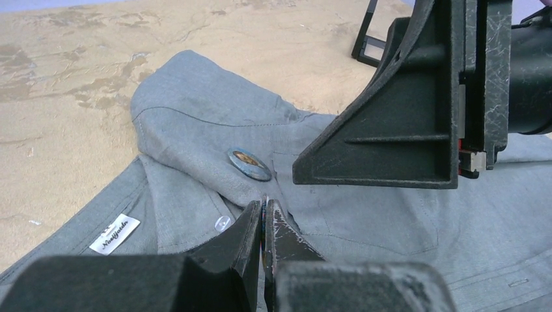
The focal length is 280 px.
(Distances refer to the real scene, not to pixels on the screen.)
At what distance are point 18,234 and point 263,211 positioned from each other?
207 millimetres

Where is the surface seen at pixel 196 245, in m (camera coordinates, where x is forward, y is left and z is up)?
(0.195, 0.059, -0.061)

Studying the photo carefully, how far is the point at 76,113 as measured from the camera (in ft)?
0.92

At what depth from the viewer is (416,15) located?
0.432ft

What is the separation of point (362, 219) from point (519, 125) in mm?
142

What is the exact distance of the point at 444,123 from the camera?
0.425 feet

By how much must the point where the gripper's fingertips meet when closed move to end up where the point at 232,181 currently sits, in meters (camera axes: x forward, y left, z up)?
(0.075, 0.031, 0.007)

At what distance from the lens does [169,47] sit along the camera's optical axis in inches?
14.60

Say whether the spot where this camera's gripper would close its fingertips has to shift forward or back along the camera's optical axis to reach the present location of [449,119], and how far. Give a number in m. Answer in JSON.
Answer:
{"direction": "back", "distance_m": 0.023}

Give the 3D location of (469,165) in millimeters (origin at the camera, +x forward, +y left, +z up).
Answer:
(134, -91, -3)

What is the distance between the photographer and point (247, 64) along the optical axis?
1.238 feet

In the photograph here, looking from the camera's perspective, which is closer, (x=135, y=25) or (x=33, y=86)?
(x=33, y=86)

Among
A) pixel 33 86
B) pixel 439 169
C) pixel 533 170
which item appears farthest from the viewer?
pixel 533 170

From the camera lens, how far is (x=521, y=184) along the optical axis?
0.32 meters

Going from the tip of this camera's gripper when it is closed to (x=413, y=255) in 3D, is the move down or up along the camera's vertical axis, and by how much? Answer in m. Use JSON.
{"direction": "down", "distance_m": 0.060}

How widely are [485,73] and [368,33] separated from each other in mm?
408

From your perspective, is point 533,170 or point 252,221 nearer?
point 252,221

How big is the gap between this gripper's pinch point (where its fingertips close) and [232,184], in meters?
0.08

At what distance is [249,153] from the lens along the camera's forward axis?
0.26 m

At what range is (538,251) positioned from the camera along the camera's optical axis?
0.883 ft

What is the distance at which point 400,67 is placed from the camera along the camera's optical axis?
132 millimetres

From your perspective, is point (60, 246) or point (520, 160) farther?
point (520, 160)

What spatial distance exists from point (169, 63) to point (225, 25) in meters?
0.17

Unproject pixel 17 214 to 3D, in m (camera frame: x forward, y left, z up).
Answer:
(0.216, 0.204, -0.043)

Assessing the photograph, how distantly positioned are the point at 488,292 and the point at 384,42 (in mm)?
376

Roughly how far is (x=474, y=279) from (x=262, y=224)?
0.23 meters

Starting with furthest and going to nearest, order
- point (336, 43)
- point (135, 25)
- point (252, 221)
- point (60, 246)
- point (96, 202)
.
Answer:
point (336, 43)
point (135, 25)
point (96, 202)
point (60, 246)
point (252, 221)
